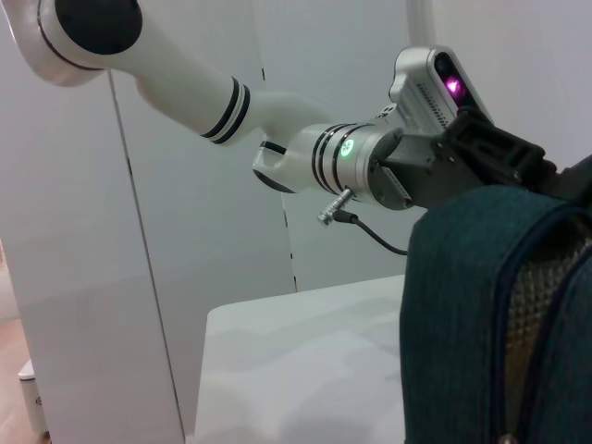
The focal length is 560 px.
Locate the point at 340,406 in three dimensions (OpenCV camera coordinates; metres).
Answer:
(0.033, 0.154, 0.474)

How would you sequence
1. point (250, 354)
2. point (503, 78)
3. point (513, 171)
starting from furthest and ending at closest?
point (503, 78) → point (250, 354) → point (513, 171)

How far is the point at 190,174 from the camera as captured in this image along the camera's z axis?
1.603m

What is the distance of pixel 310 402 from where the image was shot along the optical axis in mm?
485

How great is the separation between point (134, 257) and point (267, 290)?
0.407m

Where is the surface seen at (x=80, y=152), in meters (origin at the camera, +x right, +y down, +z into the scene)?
(-0.621, -0.201, 1.578)

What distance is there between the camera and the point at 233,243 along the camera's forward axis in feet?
5.459

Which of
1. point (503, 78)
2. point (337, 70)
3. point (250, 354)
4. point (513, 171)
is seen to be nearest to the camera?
point (513, 171)

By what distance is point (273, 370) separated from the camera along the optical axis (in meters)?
0.552

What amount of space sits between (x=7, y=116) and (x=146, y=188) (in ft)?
1.357

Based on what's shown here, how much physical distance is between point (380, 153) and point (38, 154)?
146.0 cm

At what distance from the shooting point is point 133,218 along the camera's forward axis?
1631 mm

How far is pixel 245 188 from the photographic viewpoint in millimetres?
1617

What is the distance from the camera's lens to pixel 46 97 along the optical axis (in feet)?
5.044

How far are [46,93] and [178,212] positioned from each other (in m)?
0.473

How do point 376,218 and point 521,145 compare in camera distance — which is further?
point 376,218

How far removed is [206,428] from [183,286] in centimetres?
126.3

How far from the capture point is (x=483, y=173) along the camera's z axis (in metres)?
0.271

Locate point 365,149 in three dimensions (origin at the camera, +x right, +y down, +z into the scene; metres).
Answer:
(0.042, -0.049, 0.368)

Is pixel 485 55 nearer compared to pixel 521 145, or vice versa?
pixel 521 145

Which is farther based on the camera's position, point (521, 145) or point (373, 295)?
point (373, 295)

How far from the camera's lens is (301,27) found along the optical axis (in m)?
1.372

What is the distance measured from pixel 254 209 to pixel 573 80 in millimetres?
1011
